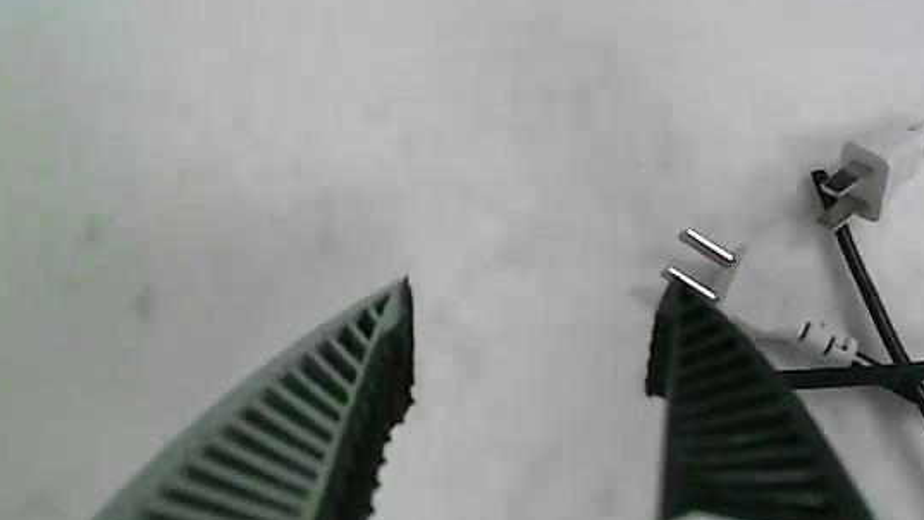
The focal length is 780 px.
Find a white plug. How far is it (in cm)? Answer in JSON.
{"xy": [878, 162], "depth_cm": 21.9}
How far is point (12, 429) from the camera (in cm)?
19.9
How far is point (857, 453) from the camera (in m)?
0.204
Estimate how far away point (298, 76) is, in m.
0.244
